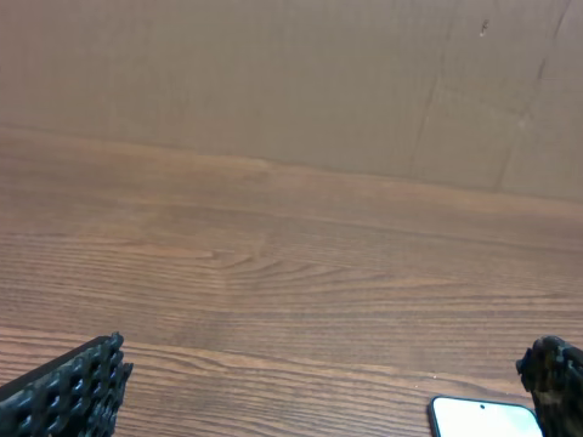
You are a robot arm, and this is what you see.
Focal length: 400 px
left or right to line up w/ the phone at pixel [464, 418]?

right

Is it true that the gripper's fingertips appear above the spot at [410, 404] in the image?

yes

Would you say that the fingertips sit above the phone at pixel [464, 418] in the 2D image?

yes

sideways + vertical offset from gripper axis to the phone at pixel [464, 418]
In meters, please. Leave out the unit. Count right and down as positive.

[0.105, 0.171]

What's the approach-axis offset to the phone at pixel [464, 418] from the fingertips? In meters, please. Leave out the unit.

0.112

